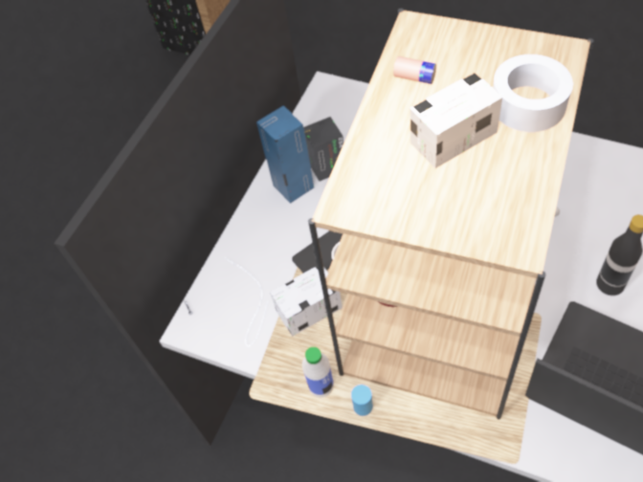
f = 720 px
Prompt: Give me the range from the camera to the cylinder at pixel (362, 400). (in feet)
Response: 4.4 ft.

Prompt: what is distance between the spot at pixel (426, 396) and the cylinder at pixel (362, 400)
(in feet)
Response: 0.5 ft.

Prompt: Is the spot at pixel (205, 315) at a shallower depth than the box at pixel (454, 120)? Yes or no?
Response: No.

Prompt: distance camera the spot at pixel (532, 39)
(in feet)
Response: 3.8 ft.

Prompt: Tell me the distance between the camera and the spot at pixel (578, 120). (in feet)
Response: 8.9 ft.

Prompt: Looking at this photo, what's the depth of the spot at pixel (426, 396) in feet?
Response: 4.6 ft.

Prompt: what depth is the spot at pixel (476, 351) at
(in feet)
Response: 4.1 ft.

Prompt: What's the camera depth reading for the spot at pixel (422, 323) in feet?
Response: 4.2 ft.

